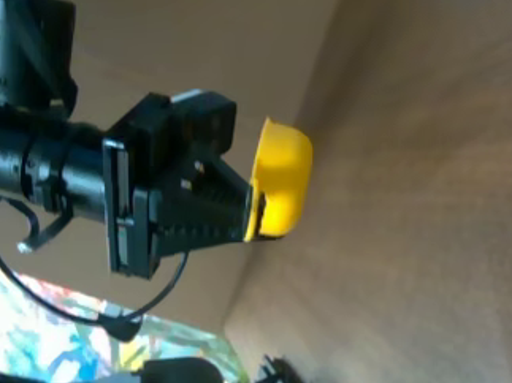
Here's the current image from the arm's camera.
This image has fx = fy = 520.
Estimate the camera's range to the object near <282, 179>. (in cm) -> 27.1 centimetres
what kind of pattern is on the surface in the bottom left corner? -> multicolored, paint-like blotches
Do you know how wide the object near <282, 179> is? (in cm) -> 2.9 centimetres
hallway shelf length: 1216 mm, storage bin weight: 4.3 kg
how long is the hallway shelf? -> the hallway shelf is 1216 mm long.
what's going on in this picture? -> a black robotic-looking arm with a rounded yellow piece on its end sticks out in front of a plain brownish background, with something colorful at the lower left.
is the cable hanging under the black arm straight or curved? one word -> curved
